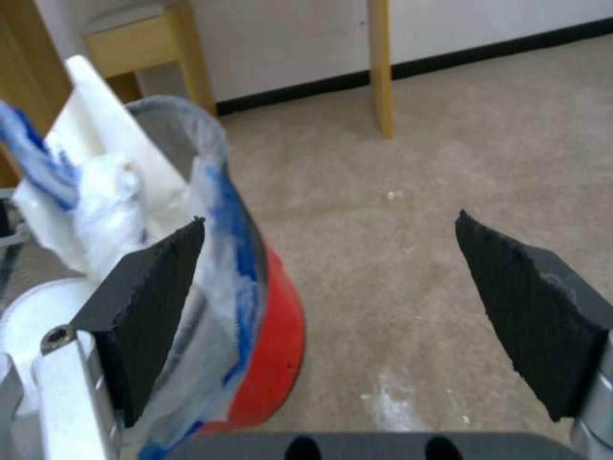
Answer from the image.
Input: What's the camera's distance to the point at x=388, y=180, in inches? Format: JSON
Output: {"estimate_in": 34.0}
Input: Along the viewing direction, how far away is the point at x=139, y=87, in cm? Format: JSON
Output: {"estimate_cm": 146.1}
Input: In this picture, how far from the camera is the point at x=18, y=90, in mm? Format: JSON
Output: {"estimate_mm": 1196}
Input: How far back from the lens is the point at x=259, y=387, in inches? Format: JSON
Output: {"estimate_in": 13.9}
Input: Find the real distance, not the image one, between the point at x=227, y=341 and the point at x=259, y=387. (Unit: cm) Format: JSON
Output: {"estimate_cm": 16.8}
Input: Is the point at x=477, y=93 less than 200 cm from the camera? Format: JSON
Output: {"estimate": true}
